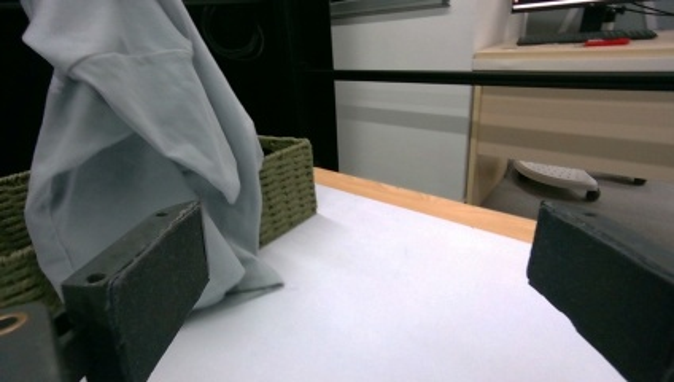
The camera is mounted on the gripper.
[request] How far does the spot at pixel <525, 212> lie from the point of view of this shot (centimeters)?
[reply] 166 centimeters
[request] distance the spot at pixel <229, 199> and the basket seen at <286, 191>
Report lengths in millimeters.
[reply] 165 millimeters
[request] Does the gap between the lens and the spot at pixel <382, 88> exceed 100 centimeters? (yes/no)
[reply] Yes
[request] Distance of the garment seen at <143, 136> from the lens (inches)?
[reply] 11 inches
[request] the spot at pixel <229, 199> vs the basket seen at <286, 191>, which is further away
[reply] The basket seen at <286, 191>
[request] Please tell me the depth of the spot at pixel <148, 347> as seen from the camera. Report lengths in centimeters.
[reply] 7 centimeters
